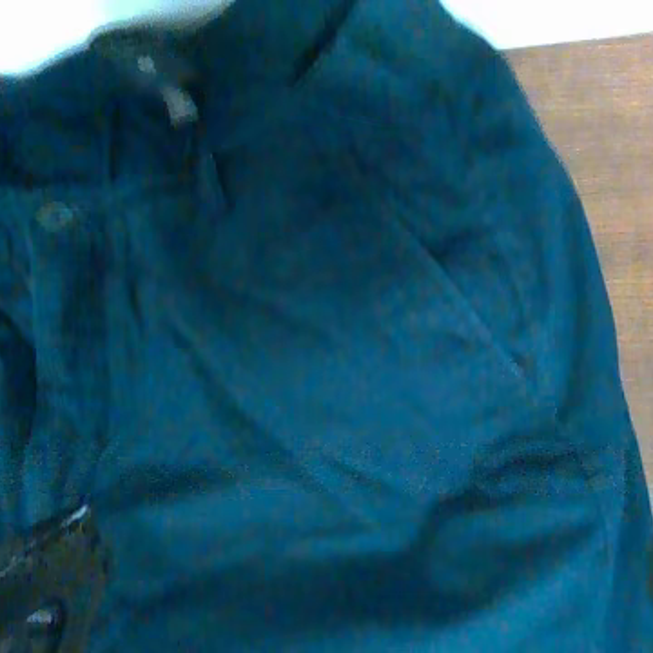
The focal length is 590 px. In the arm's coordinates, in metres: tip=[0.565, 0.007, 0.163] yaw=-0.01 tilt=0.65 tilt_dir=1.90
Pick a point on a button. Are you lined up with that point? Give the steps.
Button: at (55, 216)
Going straight down, the gripper lands at: (471, 473)
Offset right in the image ≈ -0.218 m
Offset up in the image ≈ 0.131 m
Image right, in the arm's axes = (cos(yaw), sin(yaw)) = (cos(-0.01), sin(-0.01)) = (1.000, -0.010)
Image up, in the arm's axes = (-sin(yaw), cos(yaw)) = (0.010, 1.000)
Move = offset right × image right + offset up × image up = -0.218 × (1.000, -0.010) + 0.131 × (0.010, 1.000) = (-0.217, 0.133) m
Goal = tip + move = (0.565, 0.007) + (-0.217, 0.133) = (0.348, 0.140) m
Length of the move = √((-0.217)² + 0.133²) = 0.255 m
Lined up (within 0.02 m)? 0.255 ≥ 0.02, so no
